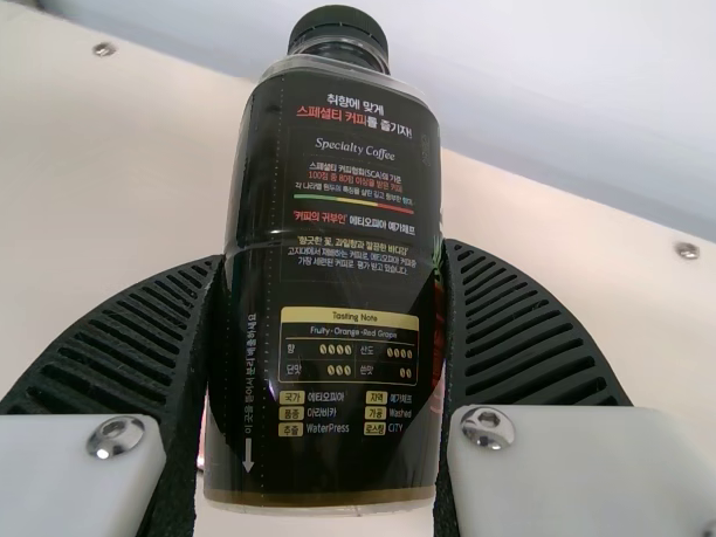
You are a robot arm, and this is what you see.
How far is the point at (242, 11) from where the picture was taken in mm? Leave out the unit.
353
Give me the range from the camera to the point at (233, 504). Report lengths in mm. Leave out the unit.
93
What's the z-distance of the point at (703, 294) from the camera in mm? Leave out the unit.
276
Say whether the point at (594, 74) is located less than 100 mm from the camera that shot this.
nope
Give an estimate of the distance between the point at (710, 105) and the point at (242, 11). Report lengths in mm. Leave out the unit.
339
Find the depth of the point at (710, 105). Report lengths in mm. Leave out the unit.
294
